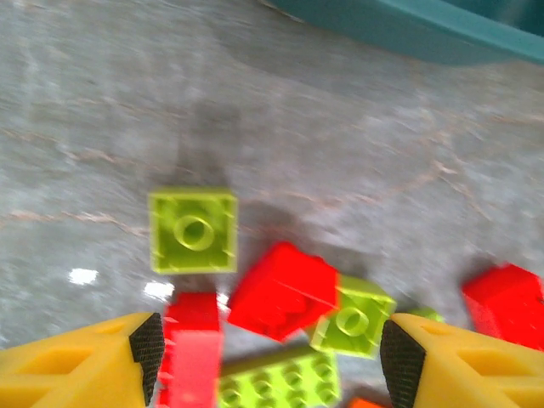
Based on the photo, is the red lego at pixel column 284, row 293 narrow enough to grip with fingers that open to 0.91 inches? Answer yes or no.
No

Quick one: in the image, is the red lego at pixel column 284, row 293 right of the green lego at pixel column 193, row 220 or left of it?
Right

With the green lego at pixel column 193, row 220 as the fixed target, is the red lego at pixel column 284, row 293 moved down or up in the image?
Up

